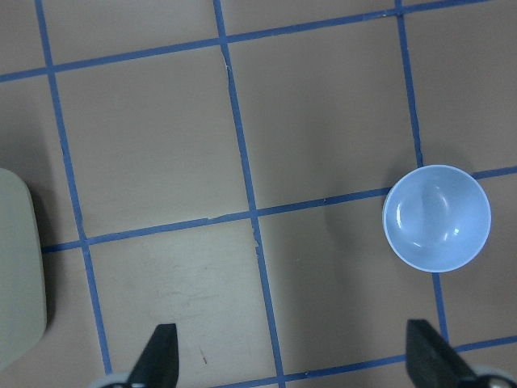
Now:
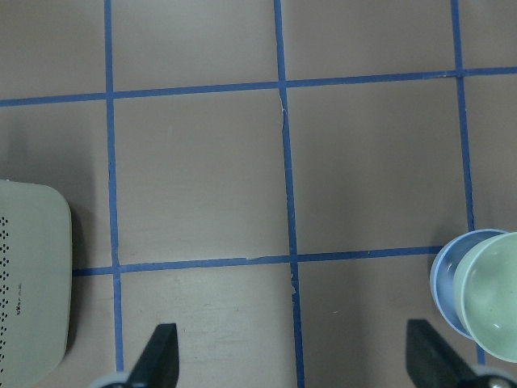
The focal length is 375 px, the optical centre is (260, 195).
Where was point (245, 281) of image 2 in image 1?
[210, 240]
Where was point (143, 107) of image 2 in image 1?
[86, 79]
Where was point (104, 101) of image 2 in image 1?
[46, 76]
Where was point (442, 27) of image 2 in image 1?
out of view
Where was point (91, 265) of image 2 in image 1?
[59, 241]
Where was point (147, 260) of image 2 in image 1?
[112, 231]
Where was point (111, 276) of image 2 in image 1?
[79, 249]
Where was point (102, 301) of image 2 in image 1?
[75, 273]
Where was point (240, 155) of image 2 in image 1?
[190, 118]
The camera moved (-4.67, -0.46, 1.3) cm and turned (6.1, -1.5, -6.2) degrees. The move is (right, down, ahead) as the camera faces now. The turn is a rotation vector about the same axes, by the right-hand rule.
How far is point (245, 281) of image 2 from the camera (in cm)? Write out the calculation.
Same point in image 1: (210, 240)
Lens distortion: small
Without the rotation = (210, 240) rotated by (-6.1, 1.5, 6.2) degrees = (212, 276)
Parallax in x = 212 - 245 = -33 px
Pixels from centre = 212 - 260 = -48 px
Depth = (focal length · move right - pixels from centre · move ahead) / parallax = (375 · (-4.67) - (-48) · 1.3) / (-33) = (-1751.25 - (-62.4)) / (-33) = -1688.85 / (-33) = 51.2 cm
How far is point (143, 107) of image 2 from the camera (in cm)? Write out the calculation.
Same point in image 1: (86, 79)
Lens distortion: small
Without the rotation = (86, 79) rotated by (-6.1, 1.5, 6.2) degrees = (113, 106)
Parallax in x = 113 - 143 = -30 px
Pixels from centre = 113 - 260 = -147 px
Depth = (focal length · move right - pixels from centre · move ahead) / parallax = (375 · (-4.67) - (-147) · 1.3) / (-30) = (-1751.25 - (-191.1)) / (-30) = -1560.15 / (-30) = 52.0 cm
